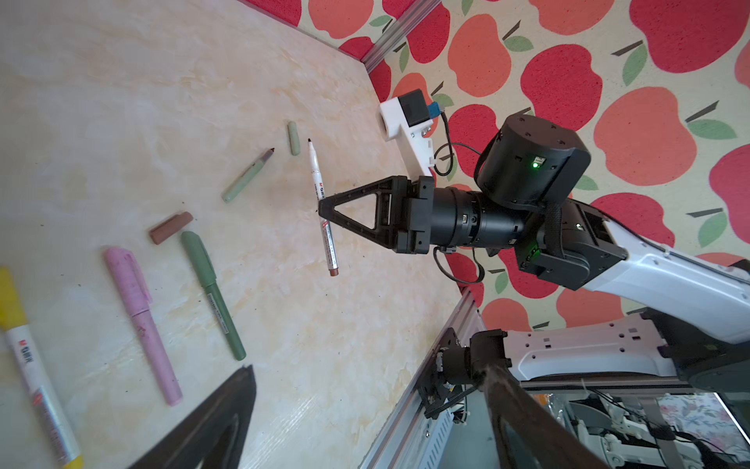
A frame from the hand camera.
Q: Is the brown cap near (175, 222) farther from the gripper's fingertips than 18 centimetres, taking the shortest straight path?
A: Yes.
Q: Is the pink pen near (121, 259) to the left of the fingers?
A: Yes.
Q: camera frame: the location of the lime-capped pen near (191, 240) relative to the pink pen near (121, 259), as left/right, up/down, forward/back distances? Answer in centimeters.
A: right 3.0, up 1.4, forward 4.6
